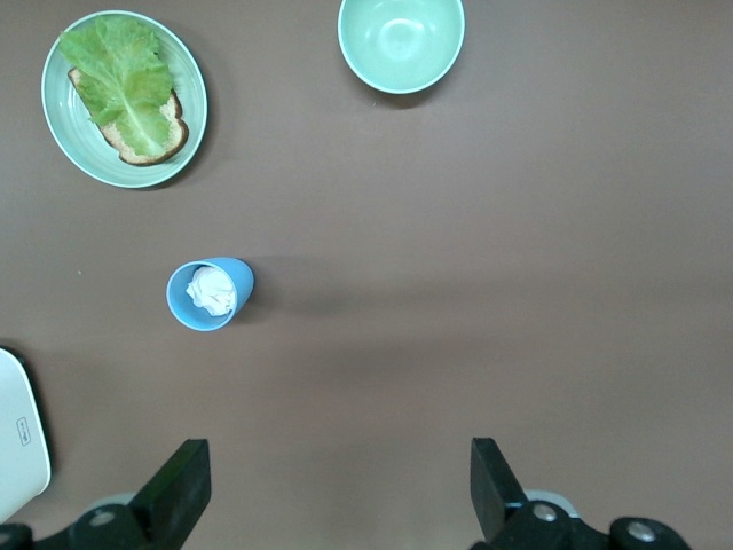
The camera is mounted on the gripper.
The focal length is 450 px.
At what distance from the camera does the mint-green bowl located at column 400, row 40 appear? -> 51.0 centimeters.
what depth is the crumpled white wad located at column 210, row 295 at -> 53.3 centimeters.
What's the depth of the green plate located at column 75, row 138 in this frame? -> 54.4 centimeters.
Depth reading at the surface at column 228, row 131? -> 54.9 centimeters.
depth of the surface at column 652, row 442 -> 60.9 centimeters.
